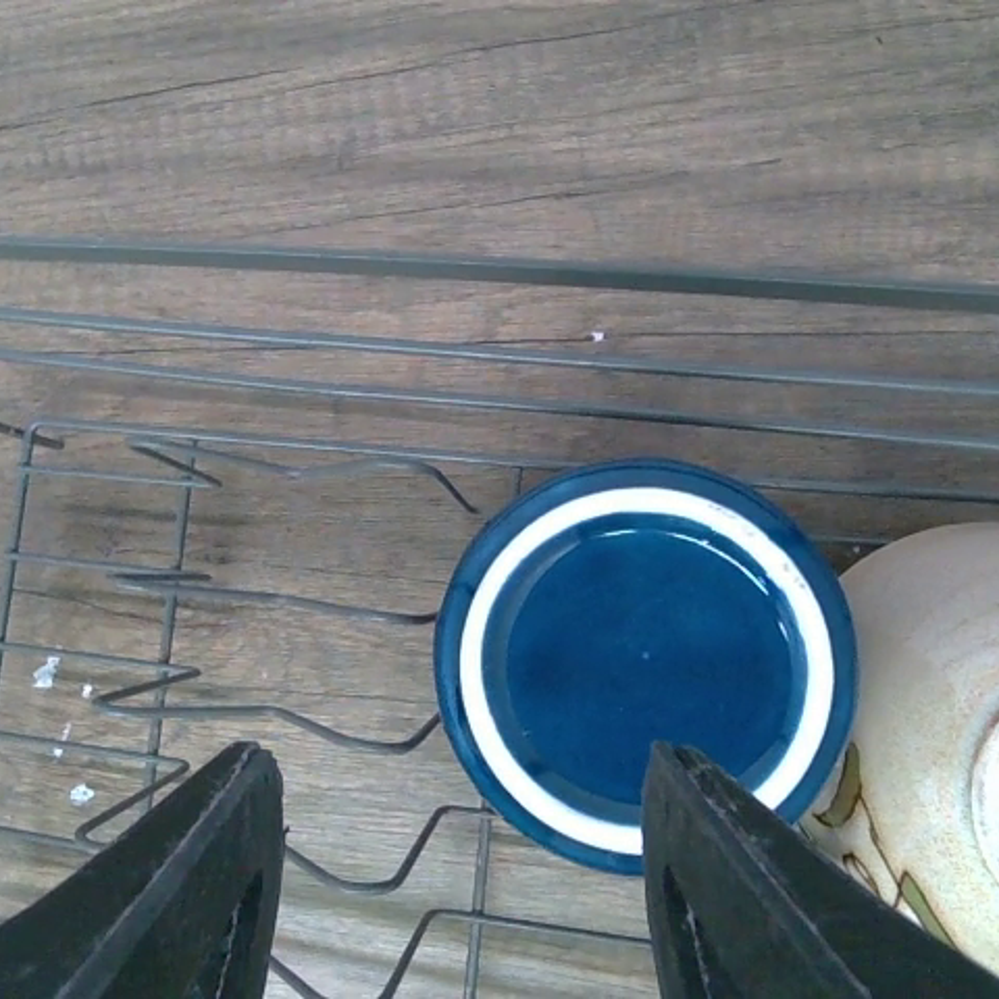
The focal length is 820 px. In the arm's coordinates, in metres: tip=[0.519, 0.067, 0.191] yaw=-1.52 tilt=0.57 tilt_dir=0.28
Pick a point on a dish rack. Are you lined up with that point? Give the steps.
Dish rack: at (904, 452)
Where the gripper would land: (510, 714)
Gap right in the picture ≈ 0.114 m
Gap up in the picture ≈ 0.067 m
Picture right, in the arm's axes = (cos(yaw), sin(yaw)) = (cos(-1.52), sin(-1.52)) = (0.051, -0.999)
Picture up, in the arm's axes = (-sin(yaw), cos(yaw)) = (0.999, 0.051)
Move = gap right · picture right + gap up · picture up = 0.114 · (0.051, -0.999) + 0.067 · (0.999, 0.051) = (0.073, -0.110) m
Target = tip + move = (0.519, 0.067) + (0.073, -0.110) = (0.592, -0.043) m
Length of the move = √(0.073² + (-0.110)²) = 0.132 m
Lined up (within 0.02 m)? 0.132 ≥ 0.02, so no
